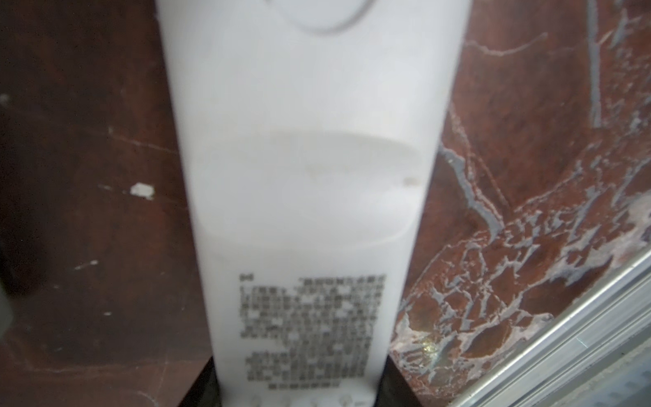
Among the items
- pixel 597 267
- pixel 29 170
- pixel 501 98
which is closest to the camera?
pixel 29 170

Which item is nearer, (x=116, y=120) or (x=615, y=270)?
(x=116, y=120)

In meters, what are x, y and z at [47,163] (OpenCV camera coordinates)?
(-0.064, -0.009, 0.058)

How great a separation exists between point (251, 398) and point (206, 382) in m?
0.01

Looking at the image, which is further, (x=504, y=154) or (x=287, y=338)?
(x=504, y=154)

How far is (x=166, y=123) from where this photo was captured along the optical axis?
0.06 m

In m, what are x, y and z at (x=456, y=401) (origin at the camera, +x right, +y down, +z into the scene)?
(0.074, 0.105, 0.161)

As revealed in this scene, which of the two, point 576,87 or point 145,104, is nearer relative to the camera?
point 145,104

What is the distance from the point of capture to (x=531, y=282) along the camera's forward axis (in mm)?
122

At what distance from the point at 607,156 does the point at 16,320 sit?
0.624 feet

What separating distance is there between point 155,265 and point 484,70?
3.99 inches

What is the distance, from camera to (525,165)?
0.303 feet

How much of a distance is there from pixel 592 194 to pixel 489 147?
0.05m

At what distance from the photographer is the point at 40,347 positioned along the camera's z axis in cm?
7.9

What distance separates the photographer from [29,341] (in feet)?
0.25

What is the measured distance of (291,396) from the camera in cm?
7.6

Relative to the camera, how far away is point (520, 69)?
3.04 inches

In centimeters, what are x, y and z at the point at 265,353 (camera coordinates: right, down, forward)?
(-1.6, 3.6, 6.8)

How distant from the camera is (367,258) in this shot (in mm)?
60

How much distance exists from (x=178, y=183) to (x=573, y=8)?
4.11 inches

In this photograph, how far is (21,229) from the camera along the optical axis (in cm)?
6.3

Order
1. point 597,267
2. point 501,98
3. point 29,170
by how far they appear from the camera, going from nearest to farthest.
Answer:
point 29,170 → point 501,98 → point 597,267

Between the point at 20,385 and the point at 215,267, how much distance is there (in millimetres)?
97
